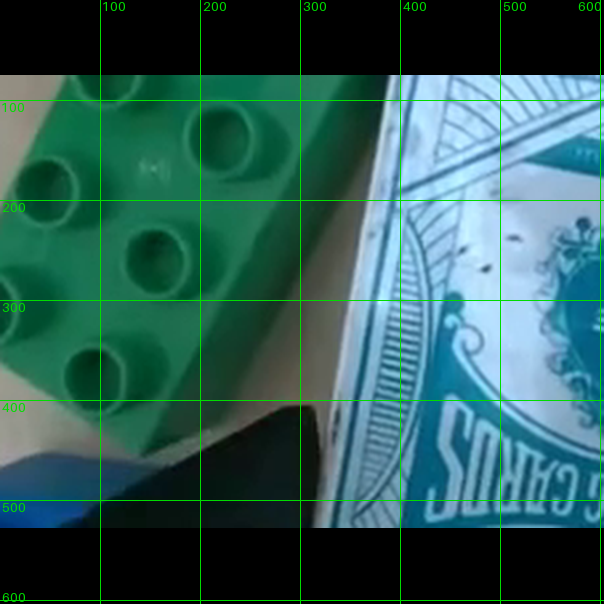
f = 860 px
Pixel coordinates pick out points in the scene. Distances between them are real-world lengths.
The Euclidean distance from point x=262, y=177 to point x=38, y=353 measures 4 cm.
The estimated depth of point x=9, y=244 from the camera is 12 cm.
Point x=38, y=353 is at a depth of 12 cm.
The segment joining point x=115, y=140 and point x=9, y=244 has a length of 2 cm.
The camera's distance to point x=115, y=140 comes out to 11 cm.
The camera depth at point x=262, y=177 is 10 cm.
